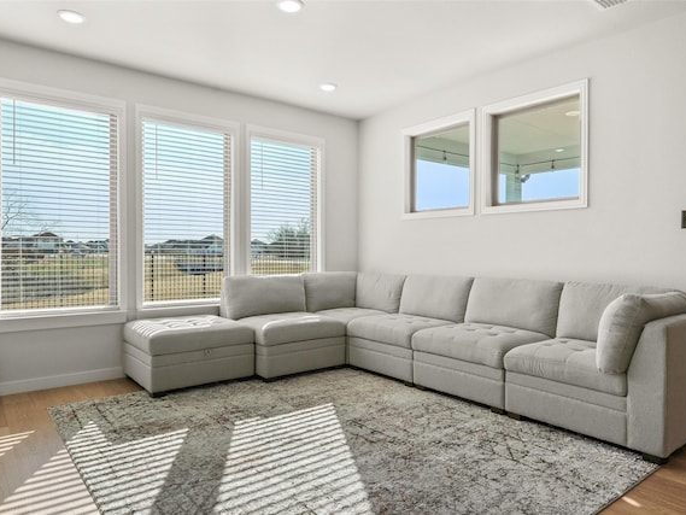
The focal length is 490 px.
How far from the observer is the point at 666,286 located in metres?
3.33

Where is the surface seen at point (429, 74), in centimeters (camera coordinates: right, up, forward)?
(79, 167, 445)

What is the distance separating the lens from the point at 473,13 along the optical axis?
330cm

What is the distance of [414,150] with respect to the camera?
5395 mm

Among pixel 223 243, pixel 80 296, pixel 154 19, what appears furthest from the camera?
pixel 223 243

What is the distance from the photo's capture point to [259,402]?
3554mm

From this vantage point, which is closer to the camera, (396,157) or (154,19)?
(154,19)

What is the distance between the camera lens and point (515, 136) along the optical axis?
439cm

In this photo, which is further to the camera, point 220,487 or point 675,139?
point 675,139

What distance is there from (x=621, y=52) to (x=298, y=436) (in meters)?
3.51

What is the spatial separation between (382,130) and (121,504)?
4.56 meters

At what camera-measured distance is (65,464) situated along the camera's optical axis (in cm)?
254

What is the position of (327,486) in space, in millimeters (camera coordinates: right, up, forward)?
(-71, -1048, 2243)

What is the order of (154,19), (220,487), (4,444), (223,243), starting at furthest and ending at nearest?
(223,243)
(154,19)
(4,444)
(220,487)

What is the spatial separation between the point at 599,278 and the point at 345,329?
7.17ft

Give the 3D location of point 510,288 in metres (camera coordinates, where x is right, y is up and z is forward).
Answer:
(1.36, -0.25, 3.93)

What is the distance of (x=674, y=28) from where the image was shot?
10.8 feet

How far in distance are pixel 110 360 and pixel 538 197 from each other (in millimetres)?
3955

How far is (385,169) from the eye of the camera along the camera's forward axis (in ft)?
18.5

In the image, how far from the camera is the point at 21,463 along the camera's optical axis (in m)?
2.57

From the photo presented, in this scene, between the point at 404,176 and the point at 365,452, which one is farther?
the point at 404,176

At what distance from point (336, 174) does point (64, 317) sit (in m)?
3.18

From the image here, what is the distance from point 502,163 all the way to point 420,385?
85.8 inches
